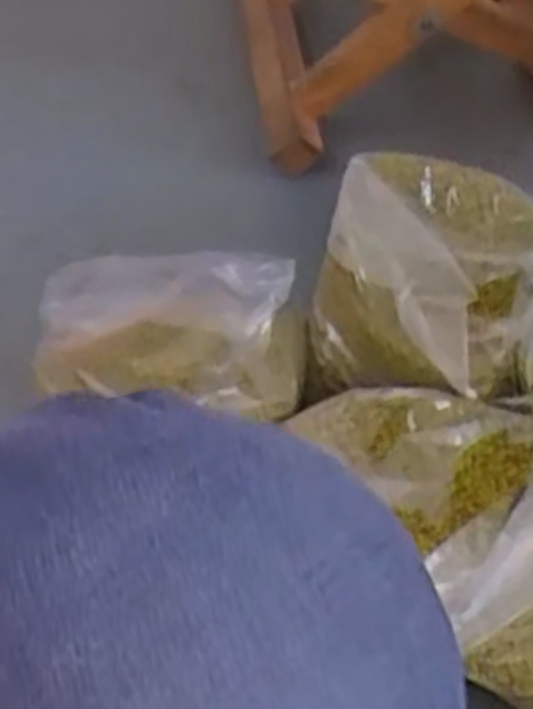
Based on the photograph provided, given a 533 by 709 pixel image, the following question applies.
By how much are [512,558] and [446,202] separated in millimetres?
250

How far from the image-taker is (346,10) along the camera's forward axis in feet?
2.956

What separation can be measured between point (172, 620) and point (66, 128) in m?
0.753

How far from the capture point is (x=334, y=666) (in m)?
0.212

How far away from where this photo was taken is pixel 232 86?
2.940ft

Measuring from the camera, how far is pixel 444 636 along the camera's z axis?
0.809 feet

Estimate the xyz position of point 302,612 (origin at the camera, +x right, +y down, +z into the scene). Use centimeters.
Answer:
(0.7, 4.7, 21.4)

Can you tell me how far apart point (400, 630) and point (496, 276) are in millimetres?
475

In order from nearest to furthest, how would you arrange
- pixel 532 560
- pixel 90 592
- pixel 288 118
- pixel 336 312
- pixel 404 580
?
1. pixel 90 592
2. pixel 404 580
3. pixel 532 560
4. pixel 336 312
5. pixel 288 118

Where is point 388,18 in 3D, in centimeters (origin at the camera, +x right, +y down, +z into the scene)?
(8.8, -24.2, 82.3)

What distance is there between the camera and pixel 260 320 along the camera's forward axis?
0.608 metres

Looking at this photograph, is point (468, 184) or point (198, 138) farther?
point (198, 138)

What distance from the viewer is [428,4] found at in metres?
0.824

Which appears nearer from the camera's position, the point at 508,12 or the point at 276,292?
the point at 276,292

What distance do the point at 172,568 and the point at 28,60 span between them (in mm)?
806

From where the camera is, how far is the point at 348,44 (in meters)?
0.846

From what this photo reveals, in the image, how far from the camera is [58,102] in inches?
36.33

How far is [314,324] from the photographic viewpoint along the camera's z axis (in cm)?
73.2

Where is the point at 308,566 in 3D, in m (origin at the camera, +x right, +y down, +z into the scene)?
(0.008, 0.040, 0.219)

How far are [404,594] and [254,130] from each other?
68.3 centimetres

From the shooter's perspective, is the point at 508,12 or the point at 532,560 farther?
the point at 508,12

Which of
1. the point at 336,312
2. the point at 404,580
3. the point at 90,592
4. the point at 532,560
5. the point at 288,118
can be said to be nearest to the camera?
the point at 90,592

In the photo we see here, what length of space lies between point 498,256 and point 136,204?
336mm
